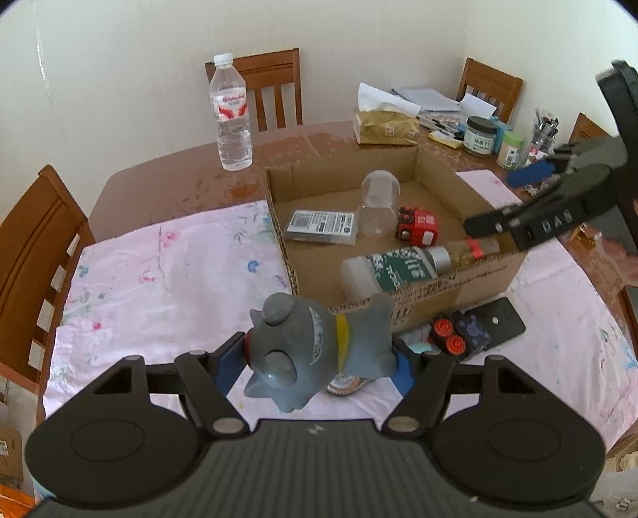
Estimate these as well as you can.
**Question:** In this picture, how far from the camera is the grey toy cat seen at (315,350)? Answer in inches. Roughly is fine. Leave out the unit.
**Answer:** 5

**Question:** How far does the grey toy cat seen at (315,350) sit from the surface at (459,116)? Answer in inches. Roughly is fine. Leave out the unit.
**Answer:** 53

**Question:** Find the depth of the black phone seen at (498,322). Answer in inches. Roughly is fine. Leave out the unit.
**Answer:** 11

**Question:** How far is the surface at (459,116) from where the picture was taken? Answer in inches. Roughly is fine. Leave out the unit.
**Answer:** 42

